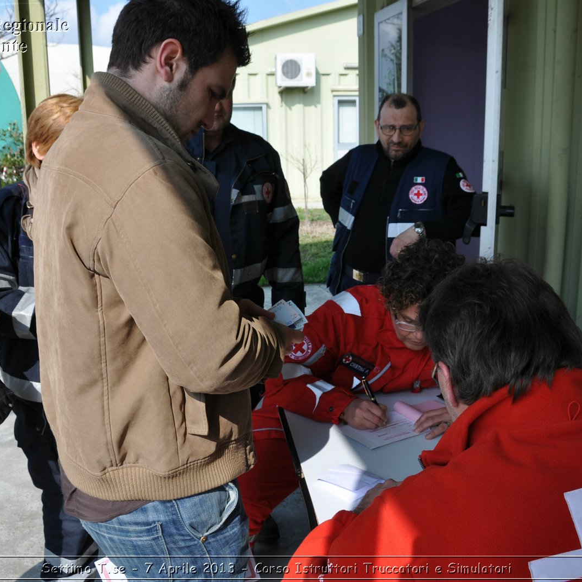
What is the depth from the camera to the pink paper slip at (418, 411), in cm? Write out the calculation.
Opposite edges: (393, 408), (445, 408)
Physical size across the view ≈ 17.7 cm
Size in the image = 445 − 393 = 52 px
Focal length ≈ 630 px
Distance from the camera = focal length × physical size / size in the image = 630 × 17.7 / 52 = 214.4 cm
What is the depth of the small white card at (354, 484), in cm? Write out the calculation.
Opposite edges: (317, 478), (384, 480)
Physical size across the view ≈ 17.9 cm
Size in the image = √((384 − 317)² + (480 − 478)²) = 67 px
Distance from the camera = focal length × physical size / size in the image = 630 × 17.9 / 67 = 168.3 cm
